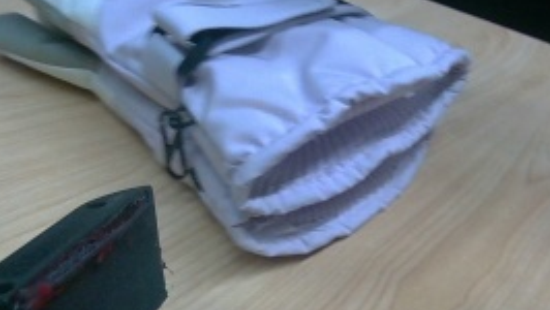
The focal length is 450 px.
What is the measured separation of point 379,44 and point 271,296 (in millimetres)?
101

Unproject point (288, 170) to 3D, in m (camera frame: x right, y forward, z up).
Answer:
(0.005, 0.156, -0.006)

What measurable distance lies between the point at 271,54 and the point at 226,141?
0.131 ft

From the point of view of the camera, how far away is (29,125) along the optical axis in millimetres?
234

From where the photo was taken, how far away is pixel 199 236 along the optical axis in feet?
0.579

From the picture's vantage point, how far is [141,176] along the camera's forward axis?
0.672 ft

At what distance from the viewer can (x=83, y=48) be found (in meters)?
0.246

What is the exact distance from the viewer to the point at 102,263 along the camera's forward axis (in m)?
0.070

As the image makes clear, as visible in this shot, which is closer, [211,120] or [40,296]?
[40,296]

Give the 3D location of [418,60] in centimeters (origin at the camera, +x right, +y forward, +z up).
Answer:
(5.7, 17.3, 3.7)

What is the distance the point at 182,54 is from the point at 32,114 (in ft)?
0.378

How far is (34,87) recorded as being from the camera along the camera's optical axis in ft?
0.864

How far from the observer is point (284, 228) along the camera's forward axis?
16.5 cm

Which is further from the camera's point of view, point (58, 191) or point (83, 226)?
point (58, 191)

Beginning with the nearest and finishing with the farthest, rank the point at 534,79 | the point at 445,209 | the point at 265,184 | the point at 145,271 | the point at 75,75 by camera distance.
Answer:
the point at 145,271 → the point at 265,184 → the point at 445,209 → the point at 75,75 → the point at 534,79

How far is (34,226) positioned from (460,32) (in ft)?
1.235

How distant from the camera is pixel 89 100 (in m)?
0.257

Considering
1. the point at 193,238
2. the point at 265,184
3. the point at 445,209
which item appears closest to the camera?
the point at 265,184

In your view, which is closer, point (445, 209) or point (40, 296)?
point (40, 296)

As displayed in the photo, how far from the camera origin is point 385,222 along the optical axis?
0.620ft

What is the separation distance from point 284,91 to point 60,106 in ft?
0.481

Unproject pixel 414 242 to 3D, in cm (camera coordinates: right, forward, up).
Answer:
(5.8, 17.9, -3.6)

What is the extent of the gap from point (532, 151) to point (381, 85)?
145mm
